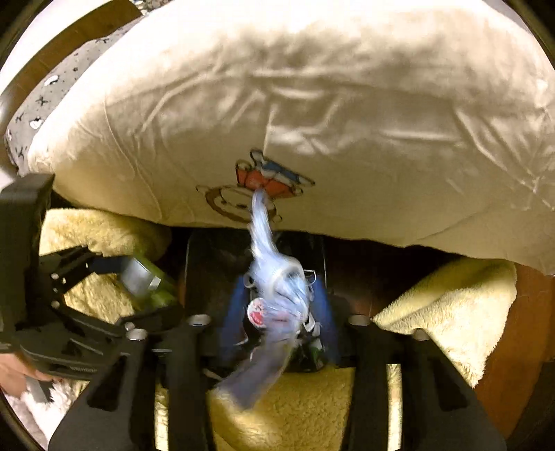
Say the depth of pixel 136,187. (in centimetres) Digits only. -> 19.4
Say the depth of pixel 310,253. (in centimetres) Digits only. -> 26.0
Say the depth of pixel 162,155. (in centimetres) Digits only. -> 13.9
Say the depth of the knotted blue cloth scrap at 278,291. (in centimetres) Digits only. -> 10.9
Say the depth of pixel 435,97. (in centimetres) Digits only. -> 6.0
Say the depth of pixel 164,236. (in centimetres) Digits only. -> 45.6
